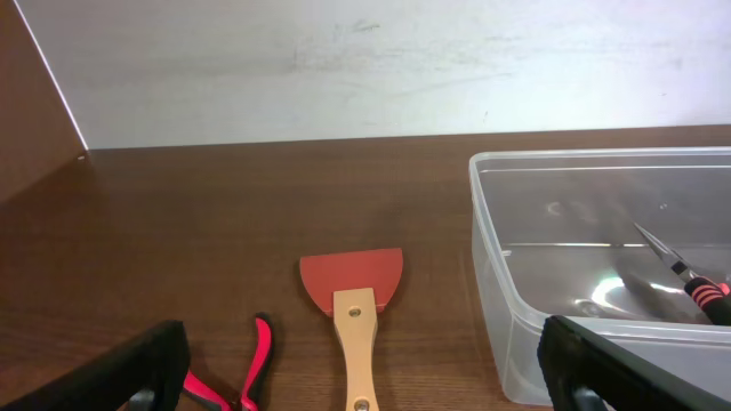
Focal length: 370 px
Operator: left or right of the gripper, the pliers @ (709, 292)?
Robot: I'm going with right.
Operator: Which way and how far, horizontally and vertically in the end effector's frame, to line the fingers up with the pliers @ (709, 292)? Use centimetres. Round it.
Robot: Move 25 cm right and 10 cm down.
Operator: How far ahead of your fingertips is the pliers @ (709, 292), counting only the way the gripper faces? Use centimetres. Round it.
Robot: The pliers @ (709, 292): 14 cm.
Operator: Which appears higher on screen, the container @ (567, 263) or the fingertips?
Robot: In the camera image, the container @ (567, 263) appears higher than the fingertips.
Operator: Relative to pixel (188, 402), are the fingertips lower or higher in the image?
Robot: In the image, the fingertips appear higher than pixel (188, 402).
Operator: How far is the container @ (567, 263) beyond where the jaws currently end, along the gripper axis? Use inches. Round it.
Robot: Still 8 in.
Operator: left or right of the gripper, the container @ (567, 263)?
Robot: right
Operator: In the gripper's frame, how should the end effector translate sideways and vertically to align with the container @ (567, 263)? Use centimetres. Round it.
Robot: It's 19 cm right and 13 cm down.
